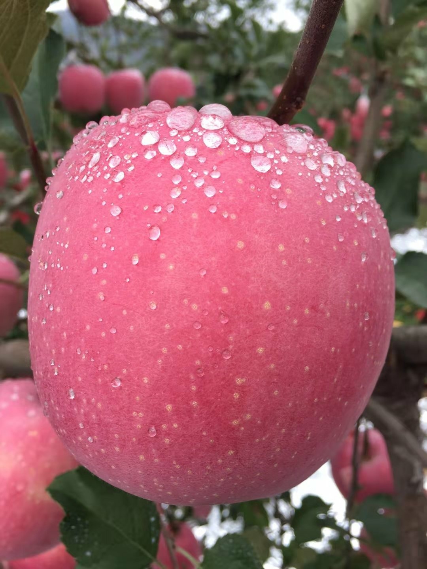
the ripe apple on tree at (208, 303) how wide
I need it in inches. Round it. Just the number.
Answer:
3
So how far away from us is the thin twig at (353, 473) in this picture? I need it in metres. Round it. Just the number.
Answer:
0.33
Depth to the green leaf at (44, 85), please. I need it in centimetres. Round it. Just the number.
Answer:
25
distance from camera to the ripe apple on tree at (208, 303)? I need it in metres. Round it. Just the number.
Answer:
0.17
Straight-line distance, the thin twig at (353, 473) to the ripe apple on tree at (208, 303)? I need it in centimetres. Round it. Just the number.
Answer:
18
